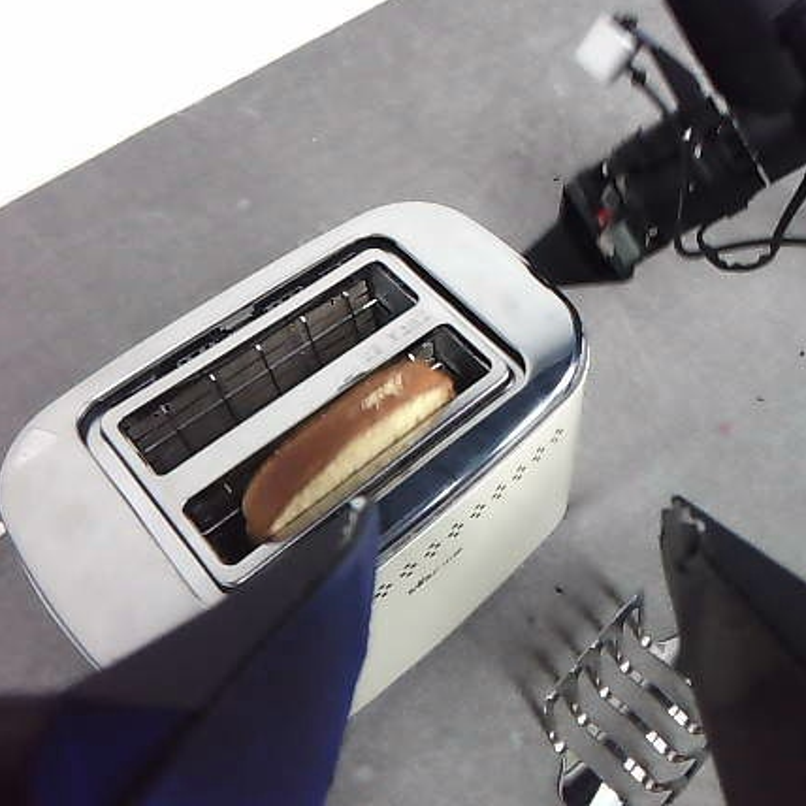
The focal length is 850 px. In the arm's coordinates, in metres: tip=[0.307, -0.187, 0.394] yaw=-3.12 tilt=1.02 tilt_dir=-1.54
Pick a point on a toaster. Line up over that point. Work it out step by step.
Toaster: pixel (78, 505)
Going straight down, the gripper lands: below the picture
Gap right in the picture ≈ -0.185 m
Gap up in the picture ≈ 0.108 m
Picture right, in the arm's axes = (cos(yaw), sin(yaw)) = (cos(-3.12), sin(-3.12)) = (-1.000, -0.022)
Picture up, in the arm's axes = (-sin(yaw), cos(yaw)) = (0.022, -1.000)
Move = gap right × picture right + gap up × picture up = -0.185 × (-1.000, -0.022) + 0.108 × (0.022, -1.000) = (0.187, -0.104) m
Goal = tip + move = (0.307, -0.187) + (0.187, -0.104) = (0.494, -0.291) m
Length of the move = √(0.187² + (-0.104)²) = 0.214 m
Lined up before moving (within 0.02 m)? 0.214 ≥ 0.02, so no
